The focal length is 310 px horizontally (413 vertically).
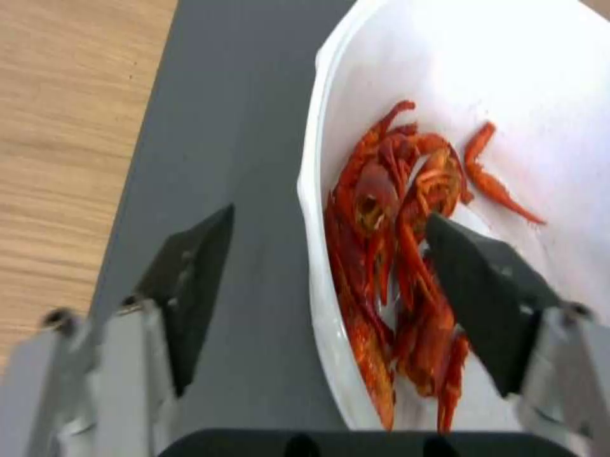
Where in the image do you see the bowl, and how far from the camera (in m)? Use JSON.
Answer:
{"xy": [508, 83], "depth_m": 0.198}

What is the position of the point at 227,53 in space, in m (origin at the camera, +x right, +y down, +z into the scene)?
(-0.063, -0.108, 0.250)

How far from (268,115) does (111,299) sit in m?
0.142

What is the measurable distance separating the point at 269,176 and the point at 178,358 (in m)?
0.145

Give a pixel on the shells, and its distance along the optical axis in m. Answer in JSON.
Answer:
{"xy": [394, 209], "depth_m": 0.178}

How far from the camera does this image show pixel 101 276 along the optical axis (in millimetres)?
177

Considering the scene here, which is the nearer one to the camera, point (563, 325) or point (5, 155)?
point (563, 325)

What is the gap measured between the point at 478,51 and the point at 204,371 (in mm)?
219

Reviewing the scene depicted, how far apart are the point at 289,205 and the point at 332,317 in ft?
0.390

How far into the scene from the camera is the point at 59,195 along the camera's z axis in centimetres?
18.7

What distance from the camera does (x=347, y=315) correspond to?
16.4 cm

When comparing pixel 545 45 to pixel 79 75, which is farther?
pixel 79 75

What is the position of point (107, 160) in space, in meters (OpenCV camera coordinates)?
(-0.129, -0.034, 0.200)

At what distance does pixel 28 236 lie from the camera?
17.6cm

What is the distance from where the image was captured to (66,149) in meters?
0.197

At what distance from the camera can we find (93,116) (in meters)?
0.208

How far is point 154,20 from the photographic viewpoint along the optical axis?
24.6 cm

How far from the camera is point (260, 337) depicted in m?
0.186
